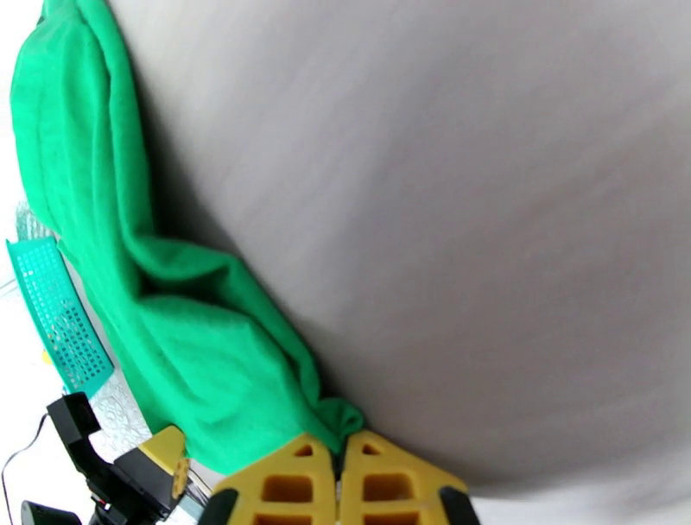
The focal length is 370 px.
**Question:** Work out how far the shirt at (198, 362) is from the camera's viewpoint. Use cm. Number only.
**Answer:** 10.4

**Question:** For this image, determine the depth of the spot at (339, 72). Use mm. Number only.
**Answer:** 49

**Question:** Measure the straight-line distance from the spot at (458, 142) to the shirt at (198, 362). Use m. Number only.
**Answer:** 0.097

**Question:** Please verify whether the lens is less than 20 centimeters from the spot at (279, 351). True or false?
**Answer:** True.

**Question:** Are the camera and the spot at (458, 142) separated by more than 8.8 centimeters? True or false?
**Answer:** False.

